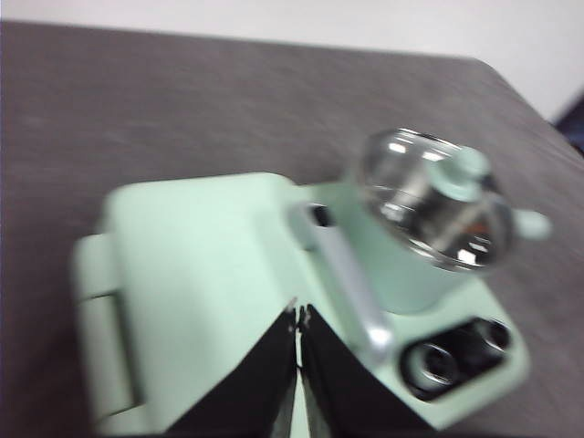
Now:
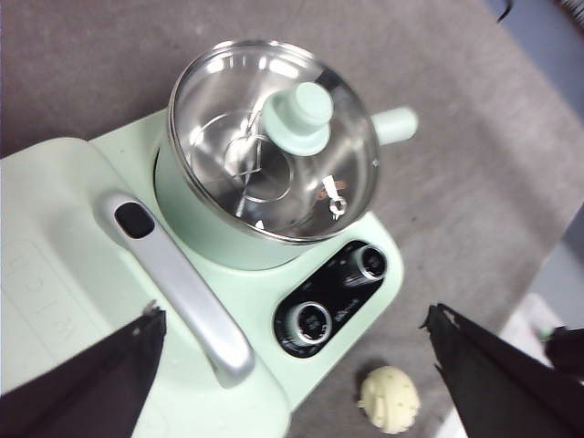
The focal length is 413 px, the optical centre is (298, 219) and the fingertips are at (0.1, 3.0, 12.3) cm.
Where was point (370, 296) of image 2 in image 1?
[493, 368]
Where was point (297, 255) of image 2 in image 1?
[431, 302]
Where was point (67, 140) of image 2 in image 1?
[273, 175]
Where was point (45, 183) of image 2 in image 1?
[255, 194]
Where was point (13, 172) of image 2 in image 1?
[233, 184]
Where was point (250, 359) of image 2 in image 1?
[390, 345]
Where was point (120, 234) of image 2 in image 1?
[307, 227]
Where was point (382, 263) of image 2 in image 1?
[507, 338]
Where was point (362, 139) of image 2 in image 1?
[495, 205]
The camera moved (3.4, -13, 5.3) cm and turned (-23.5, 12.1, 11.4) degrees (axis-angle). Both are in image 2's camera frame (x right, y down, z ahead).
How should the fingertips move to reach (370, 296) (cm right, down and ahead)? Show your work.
Same point in image 1: (493, 368)
Lens distortion: small
Without the rotation = (493, 368) rotated by (23.5, -12.1, -11.4) degrees = (395, 161)
Disparity in y = 161 − 296 = -135 px
Pixels from centre = 161 − 219 = -58 px
Depth = (focal length × move down − pixels from centre × move ahead) / disparity = (413 × (-13) − (-58) × 5.3) / (-135) = (-5369 − (-307.4)) / (-135) = -5061.6 / (-135) = 37.5 cm
Right of the camera ≈ 6.4 cm
Down from the camera ≈ 6.9 cm
Offset = (right, down, depth) − fingertips = (6.4, 6.9, 37.5) − (0.1, 3.0, 12.3) = (6.3, 3.9, 25.2) cm
Between the fingers? no
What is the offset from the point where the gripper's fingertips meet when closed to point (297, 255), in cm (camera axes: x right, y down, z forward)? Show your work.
Same point in image 1: (431, 302)
Lens distortion: small
Without the rotation = (431, 302) rotated by (23.5, -12.1, -11.4) degrees = (337, 112)
Disparity in y = 112 − 255 = -143 px
Pixels from centre = 112 − 219 = -107 px
Depth = (focal length × move down − pixels from centre × move ahead) / disparity = (413 × (-13) − (-107) × 5.3) / (-143) = (-5369 − (-567.1)) / (-143) = -4801.9 / (-143) = 33.6 cm
Right of the camera = (x − centre x) × depth / focal length = (297 − 298) × 33.6 / 413 = -0.1 cm
Down from the camera = (y − centre y) × depth / focal length = (255 − 219) × 33.6 / 413 = 2.9 cm
Offset = (right, down, depth) − fingertips = (-0.1, 2.9, 33.6) − (0.1, 3.0, 12.3) = (-0.2, -0.1, 21.3) cm
Between the fingers? no
